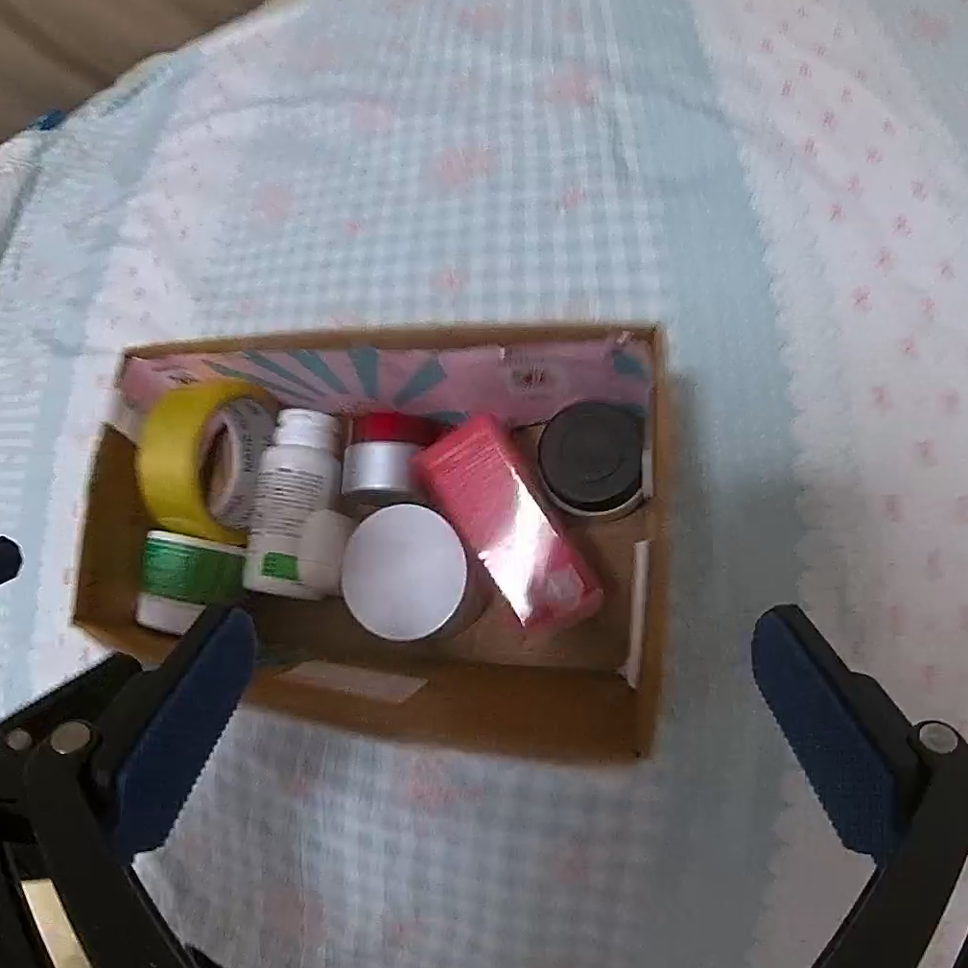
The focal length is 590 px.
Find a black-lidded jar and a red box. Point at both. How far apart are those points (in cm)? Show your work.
Black-lidded jar: at (591, 443), depth ≈ 25.9 cm
Red box: at (474, 474), depth ≈ 27.0 cm
Gap across the image ≈ 5.4 cm
Depth gap = 27.0 − 25.9 = 1.1 cm
Distance = √(gap across the image² + depth gap²) = √(5.4² + 1.1²) = 5.5 cm
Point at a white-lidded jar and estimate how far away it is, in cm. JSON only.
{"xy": [297, 469], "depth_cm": 30.0}
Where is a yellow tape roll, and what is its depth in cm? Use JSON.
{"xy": [170, 457], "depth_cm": 26.8}
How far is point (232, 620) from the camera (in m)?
0.10
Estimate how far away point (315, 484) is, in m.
0.30
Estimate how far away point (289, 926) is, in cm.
25.8
